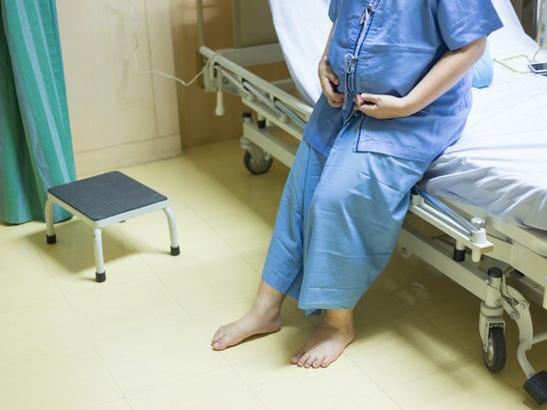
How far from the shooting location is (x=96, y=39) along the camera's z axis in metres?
3.27

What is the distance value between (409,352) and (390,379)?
0.14 metres

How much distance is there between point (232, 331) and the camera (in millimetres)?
2282

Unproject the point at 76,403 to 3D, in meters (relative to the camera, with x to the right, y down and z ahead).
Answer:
(-0.50, 0.50, 2.06)

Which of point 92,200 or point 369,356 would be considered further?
point 92,200

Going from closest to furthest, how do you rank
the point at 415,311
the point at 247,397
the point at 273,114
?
the point at 247,397 → the point at 415,311 → the point at 273,114

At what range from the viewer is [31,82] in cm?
283

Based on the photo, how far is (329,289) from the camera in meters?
2.17

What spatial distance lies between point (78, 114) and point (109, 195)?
769 millimetres

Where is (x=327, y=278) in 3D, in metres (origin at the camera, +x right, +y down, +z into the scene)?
(0.14, 0.20, 2.16)

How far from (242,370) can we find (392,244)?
0.52 m

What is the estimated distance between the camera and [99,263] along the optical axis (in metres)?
2.59

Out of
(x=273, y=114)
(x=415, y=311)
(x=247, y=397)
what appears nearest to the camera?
(x=247, y=397)

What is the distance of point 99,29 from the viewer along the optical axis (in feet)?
10.7

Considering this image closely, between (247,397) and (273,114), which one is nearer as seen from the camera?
(247,397)

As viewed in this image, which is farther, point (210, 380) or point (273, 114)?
point (273, 114)

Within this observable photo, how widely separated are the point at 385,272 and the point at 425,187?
1.79 ft

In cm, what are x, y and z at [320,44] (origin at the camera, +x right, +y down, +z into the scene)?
(16, -55, 280)

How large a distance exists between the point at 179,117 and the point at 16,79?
39.2 inches

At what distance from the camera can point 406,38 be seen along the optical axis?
206 centimetres

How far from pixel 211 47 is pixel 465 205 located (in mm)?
1831

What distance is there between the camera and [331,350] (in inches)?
86.8

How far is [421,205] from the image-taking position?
2.16 m
